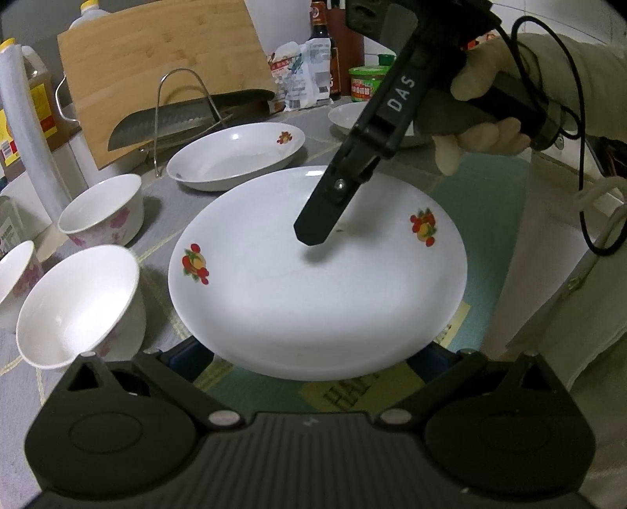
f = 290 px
What's the camera depth reading for the point at 388,32 in millimeters? Use a full sentence. In camera coordinates, the point at 388,32 has a depth of 169 millimetres.
How much more distant from the viewpoint is the wooden board @ 156,66 than the white plate @ 313,297 in millimeters? Use a full sentence. The offset in depth of the wooden board @ 156,66 relative to the white plate @ 313,297 is 162 millimetres.
From where this photo was taken, how far away is the point at 220,218 in millimeters? Use a full sentence. Seen from the camera, the point at 220,218 lies at a depth of 201 millimetres.
As seen in the photo, which lies farther from the camera: the point at 406,107 or the point at 153,452? Use a full sentence. Of the two, the point at 406,107 and the point at 153,452, the farther is the point at 406,107.
Let me know the depth of the point at 271,421. I need it in millimeters. Use a full sentence. Judging by eye, the point at 271,421 is 61 millimetres from the camera.
Distance, the wooden board @ 156,66 to the white plate @ 313,297 in millimeters? Use a full sentence. The white plate @ 313,297 lies at a distance from the wooden board @ 156,66 of about 446 millimetres.
Please verify whether the lens is less than 800 millimetres from the point at 173,190. (Y/N) Y
please estimate depth for the point at 381,32
I need it in millimeters. Use a full sentence. In this image, the depth of the point at 381,32 is roughly 175 millimetres.
